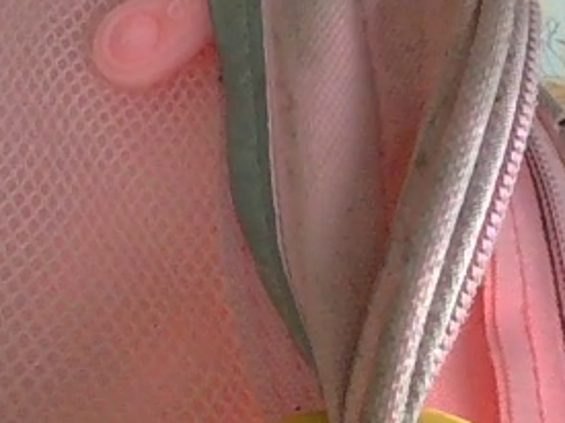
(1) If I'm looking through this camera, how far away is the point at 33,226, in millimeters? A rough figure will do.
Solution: Depth: 165 millimetres.
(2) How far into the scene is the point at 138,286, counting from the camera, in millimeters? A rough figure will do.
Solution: Depth: 161 millimetres.
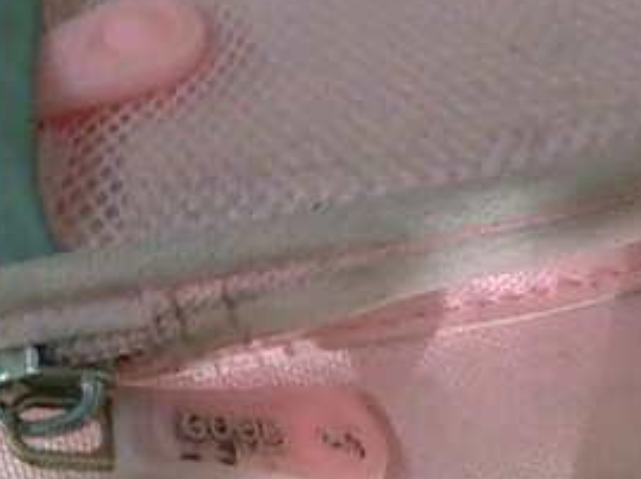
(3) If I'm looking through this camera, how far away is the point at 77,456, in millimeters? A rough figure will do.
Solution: Depth: 91 millimetres.
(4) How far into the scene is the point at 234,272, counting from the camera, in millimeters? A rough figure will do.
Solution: Depth: 86 millimetres.
